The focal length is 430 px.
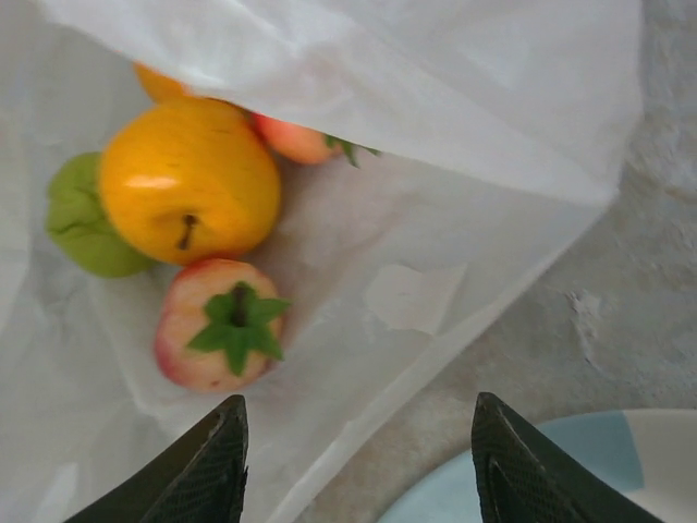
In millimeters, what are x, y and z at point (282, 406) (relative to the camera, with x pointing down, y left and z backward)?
(65, 32, -192)

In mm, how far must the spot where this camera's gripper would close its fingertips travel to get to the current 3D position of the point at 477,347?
76

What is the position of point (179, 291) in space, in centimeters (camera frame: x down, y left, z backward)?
(1.2, 7.2, -17.6)

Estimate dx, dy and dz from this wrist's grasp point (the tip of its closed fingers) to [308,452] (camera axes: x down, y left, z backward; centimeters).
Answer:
(4.6, 2.1, -8.5)

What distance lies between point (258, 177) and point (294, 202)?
38 mm

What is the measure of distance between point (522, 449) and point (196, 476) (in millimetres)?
52

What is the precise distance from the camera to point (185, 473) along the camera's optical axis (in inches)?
2.50

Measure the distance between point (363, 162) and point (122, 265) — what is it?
144mm

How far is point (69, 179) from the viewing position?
0.724ft

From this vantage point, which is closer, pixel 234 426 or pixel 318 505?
pixel 234 426

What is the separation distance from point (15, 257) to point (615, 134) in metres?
0.44

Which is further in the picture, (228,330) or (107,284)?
(107,284)

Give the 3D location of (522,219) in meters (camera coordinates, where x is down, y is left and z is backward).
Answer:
(-0.016, -0.064, -0.161)

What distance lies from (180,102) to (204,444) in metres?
0.15

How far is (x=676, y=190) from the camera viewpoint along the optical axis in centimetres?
13.9

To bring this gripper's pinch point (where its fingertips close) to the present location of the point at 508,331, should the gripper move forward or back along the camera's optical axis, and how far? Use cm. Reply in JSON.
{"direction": "forward", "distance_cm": 5.9}

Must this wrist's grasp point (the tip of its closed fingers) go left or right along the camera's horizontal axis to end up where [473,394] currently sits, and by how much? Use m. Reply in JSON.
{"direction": "right", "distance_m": 0.042}

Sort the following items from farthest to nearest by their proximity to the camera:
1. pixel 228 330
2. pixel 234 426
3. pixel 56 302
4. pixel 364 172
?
pixel 56 302 → pixel 364 172 → pixel 228 330 → pixel 234 426

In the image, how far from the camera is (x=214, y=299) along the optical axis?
0.17 meters

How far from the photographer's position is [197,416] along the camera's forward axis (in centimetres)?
21.4

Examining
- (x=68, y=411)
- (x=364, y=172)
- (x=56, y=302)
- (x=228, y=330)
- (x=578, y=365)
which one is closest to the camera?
(x=578, y=365)

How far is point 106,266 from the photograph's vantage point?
23.1cm

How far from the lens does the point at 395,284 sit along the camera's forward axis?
18.1cm

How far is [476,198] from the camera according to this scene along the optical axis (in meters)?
0.17

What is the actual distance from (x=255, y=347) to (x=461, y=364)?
82mm

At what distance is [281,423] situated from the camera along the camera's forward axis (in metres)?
0.19

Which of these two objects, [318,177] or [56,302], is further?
[56,302]
